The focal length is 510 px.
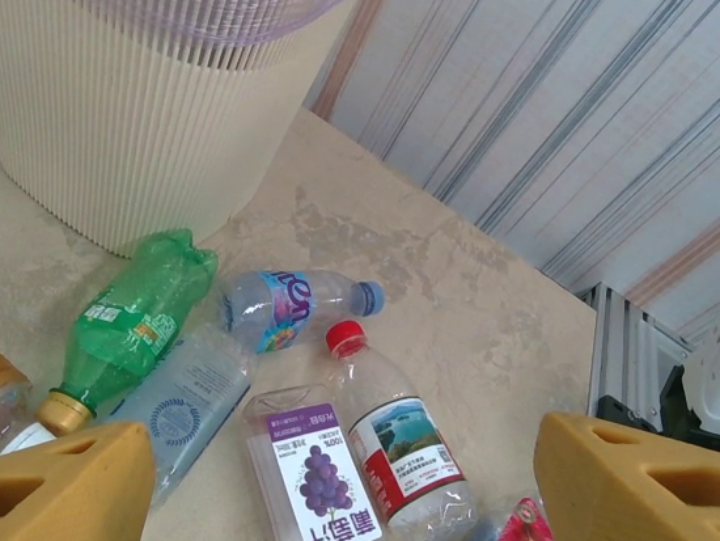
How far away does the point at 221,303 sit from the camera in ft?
1.272

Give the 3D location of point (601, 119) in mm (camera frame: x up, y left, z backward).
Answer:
(184, -294, -627)

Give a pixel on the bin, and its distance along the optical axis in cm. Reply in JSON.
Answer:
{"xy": [119, 113], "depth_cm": 30.9}

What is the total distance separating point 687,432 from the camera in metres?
0.409

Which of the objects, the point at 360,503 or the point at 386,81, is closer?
the point at 360,503

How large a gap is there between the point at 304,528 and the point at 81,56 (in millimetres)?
312

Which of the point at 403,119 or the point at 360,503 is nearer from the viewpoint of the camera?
the point at 360,503

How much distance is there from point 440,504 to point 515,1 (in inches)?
21.66

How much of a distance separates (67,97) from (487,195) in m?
0.563

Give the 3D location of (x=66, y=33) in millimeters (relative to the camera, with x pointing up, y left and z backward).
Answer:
(139, 172, -283)

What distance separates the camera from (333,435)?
1.173 ft

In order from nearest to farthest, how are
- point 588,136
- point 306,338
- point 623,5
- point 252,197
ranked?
1. point 306,338
2. point 252,197
3. point 623,5
4. point 588,136

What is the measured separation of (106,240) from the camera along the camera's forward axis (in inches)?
15.86

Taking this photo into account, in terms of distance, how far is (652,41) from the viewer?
56.5 cm

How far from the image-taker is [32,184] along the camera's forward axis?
0.398m

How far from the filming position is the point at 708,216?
25.15 inches

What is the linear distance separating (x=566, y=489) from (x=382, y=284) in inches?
17.81

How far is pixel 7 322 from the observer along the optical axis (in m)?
0.344
